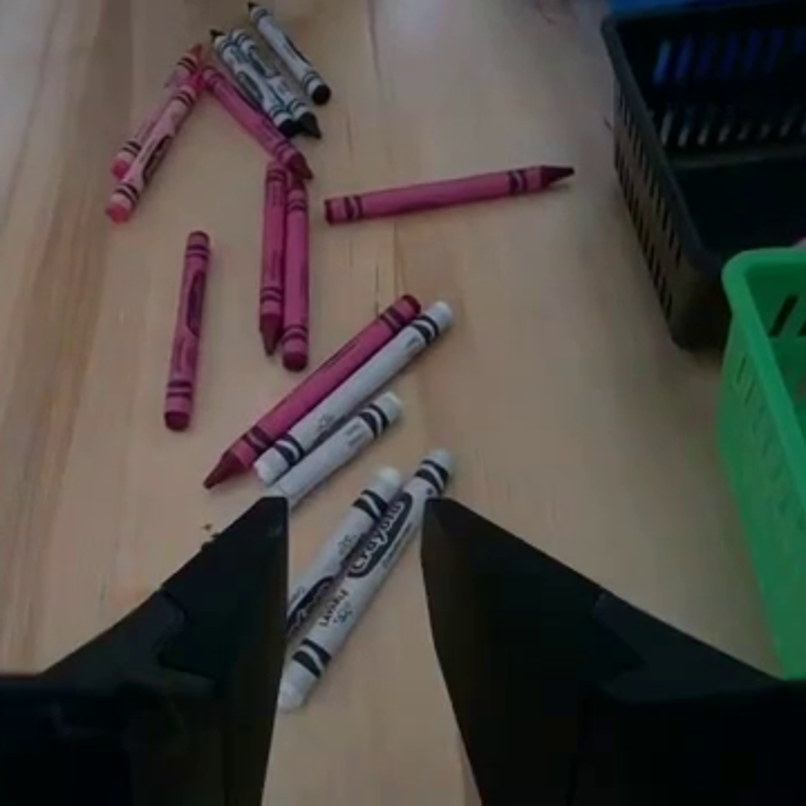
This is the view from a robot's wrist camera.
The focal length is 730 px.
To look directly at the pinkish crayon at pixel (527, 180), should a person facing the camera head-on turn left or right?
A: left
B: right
A
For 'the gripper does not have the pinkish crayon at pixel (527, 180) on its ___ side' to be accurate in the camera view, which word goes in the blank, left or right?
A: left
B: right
A
